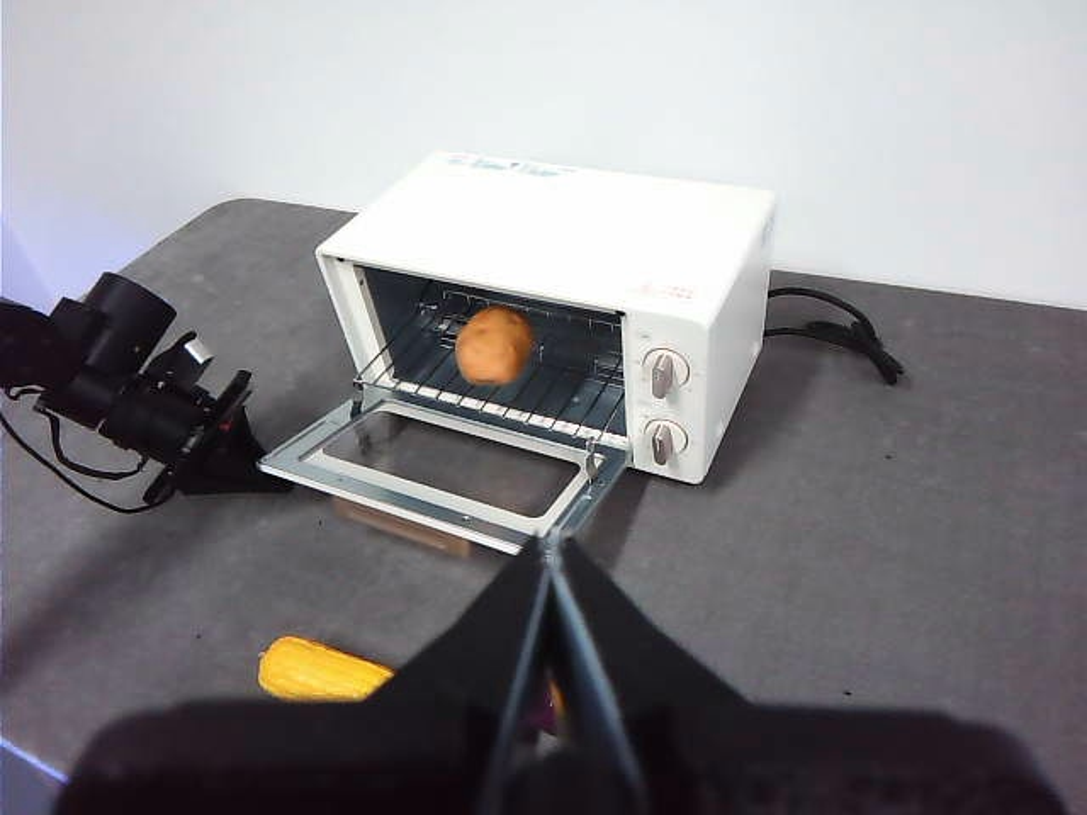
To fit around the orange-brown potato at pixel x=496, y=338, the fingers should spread 6.8 cm.
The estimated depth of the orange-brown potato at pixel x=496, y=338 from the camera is 67.3 cm.
